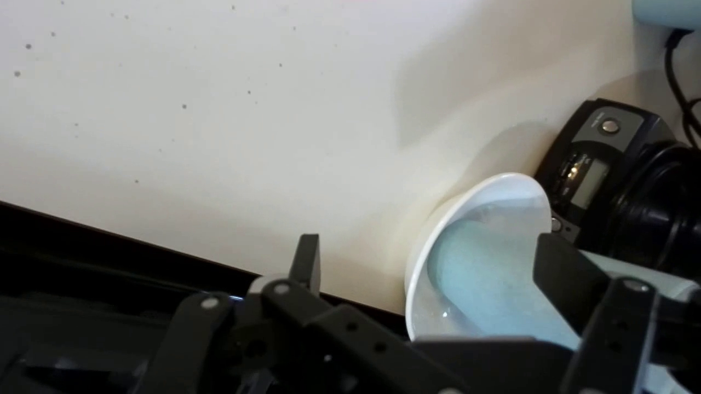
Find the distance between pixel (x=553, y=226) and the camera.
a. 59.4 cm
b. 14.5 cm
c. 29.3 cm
c. 29.3 cm
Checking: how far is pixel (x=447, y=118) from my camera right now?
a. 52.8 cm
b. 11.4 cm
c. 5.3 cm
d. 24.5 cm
d. 24.5 cm
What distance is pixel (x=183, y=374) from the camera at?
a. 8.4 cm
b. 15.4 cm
a. 8.4 cm
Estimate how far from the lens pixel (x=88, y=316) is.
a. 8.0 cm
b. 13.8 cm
b. 13.8 cm
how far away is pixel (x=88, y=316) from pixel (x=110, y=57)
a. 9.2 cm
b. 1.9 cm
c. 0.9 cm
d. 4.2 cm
a. 9.2 cm
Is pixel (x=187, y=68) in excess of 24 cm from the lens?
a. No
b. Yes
a. No
